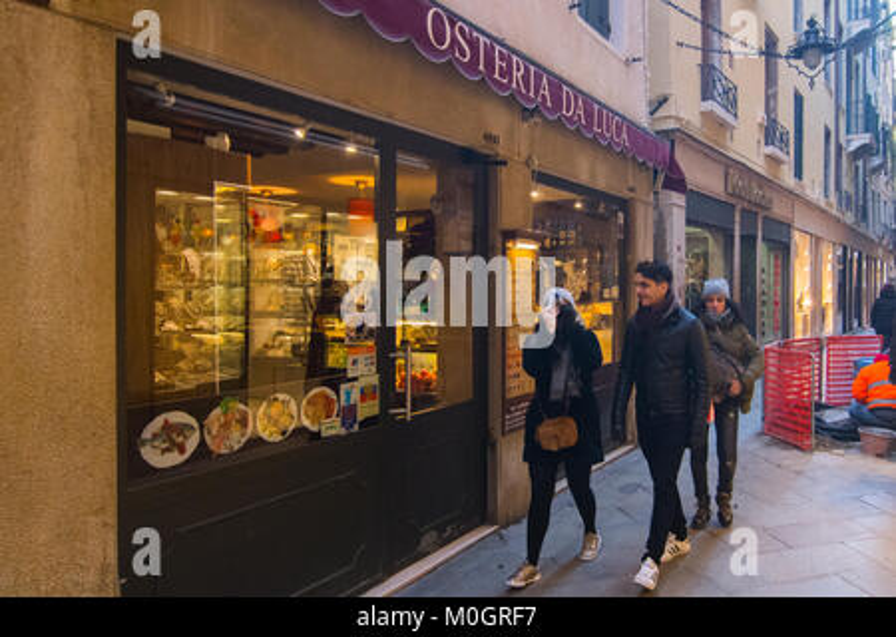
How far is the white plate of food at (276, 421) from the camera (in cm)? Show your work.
Opposite edges: (275, 393), (275, 442)
Actual size ≈ 27.5 cm
Apparent size = 442 - 393 = 49 px
Focal length ≈ 680 px
Depth = focal length * actual size / apparent size = 680 * 27.5 / 49 = 381.6 cm
